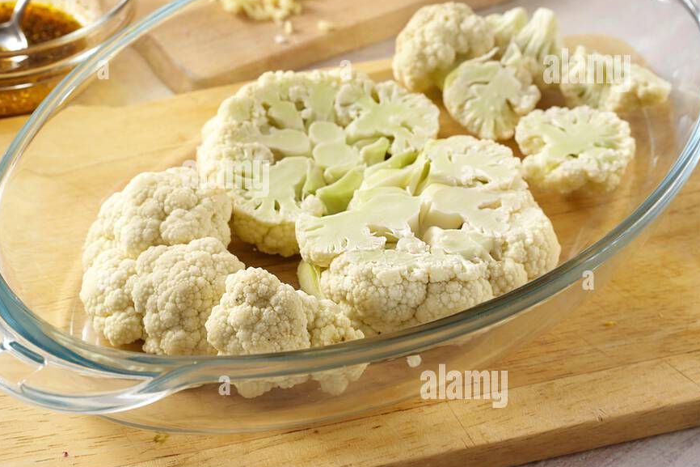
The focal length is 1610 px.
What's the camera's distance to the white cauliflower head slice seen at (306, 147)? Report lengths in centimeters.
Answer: 66
